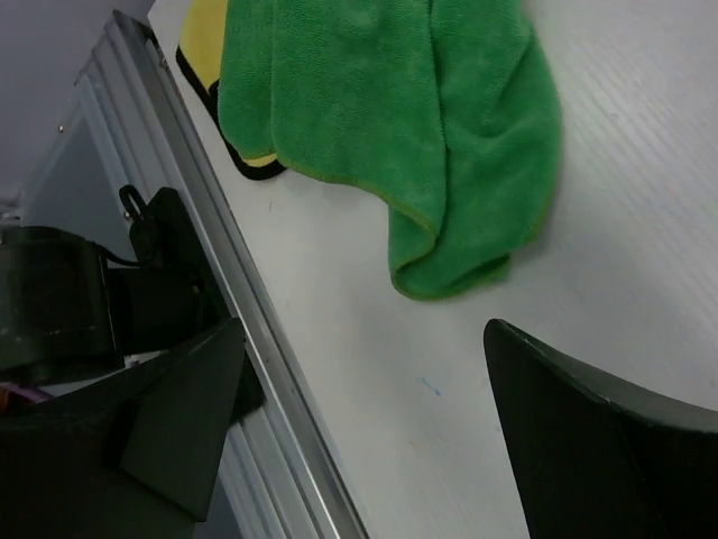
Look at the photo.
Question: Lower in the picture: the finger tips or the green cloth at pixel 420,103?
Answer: the finger tips

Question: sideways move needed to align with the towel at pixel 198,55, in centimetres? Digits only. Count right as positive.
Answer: -12.4

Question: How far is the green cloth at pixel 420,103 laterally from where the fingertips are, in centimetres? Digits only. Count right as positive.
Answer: 2.8

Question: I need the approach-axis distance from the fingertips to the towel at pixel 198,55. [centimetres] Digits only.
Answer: 24.8

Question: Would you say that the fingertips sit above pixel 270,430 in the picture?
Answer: yes

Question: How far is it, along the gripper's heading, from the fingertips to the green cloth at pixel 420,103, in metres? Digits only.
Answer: 0.133

